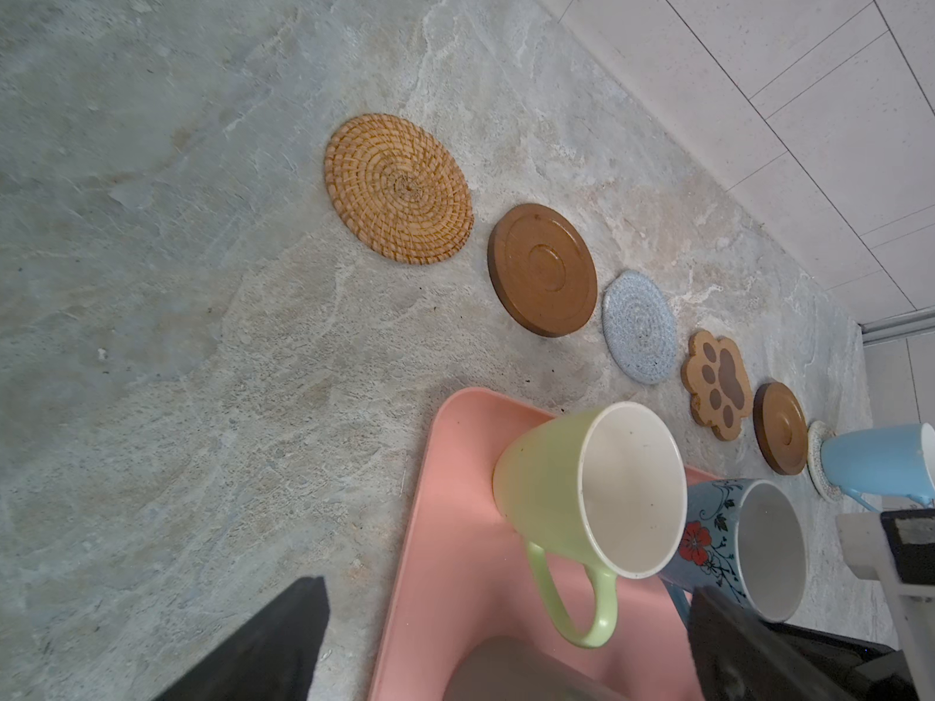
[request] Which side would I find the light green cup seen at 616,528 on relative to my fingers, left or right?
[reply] Right.
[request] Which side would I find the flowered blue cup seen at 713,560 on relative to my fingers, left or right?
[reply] Right.
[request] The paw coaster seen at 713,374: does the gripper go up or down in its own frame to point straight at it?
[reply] Down.
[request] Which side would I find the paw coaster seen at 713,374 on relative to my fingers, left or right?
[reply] Right.
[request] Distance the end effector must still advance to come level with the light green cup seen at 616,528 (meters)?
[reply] 0.113 m.
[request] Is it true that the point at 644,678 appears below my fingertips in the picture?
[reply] Yes.
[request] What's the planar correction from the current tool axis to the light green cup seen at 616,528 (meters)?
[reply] Right 0.067 m; down 0.102 m.
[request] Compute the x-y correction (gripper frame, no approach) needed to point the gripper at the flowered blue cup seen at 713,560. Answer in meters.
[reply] Right 0.136 m; down 0.133 m.
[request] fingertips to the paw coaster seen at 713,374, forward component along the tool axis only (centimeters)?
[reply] 33.2 cm.
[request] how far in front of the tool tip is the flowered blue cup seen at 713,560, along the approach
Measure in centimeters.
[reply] 11.6 cm.
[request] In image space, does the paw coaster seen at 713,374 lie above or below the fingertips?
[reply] Above.
